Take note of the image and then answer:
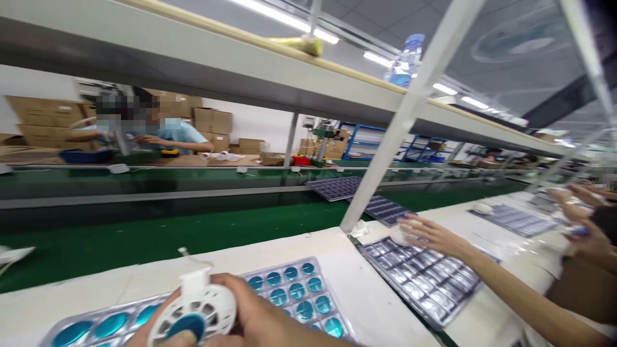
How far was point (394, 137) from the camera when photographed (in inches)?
12.80

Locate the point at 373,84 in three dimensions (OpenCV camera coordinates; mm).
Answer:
(113, -204, 261)

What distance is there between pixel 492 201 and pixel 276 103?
158.2 centimetres

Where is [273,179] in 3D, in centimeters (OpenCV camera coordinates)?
(-25.0, 6.0, 111.2)

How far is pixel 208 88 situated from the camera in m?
0.76

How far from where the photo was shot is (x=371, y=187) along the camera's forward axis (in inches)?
15.14

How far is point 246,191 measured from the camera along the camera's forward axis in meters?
0.63

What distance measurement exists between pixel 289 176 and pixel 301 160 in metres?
0.18

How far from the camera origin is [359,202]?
0.41 meters

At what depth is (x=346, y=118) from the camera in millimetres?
868

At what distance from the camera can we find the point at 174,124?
1.11 metres

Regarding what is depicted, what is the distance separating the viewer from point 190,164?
0.89 metres

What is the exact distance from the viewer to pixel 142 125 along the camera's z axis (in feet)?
3.02

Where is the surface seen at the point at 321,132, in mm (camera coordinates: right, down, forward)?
(93, -386, 1076)
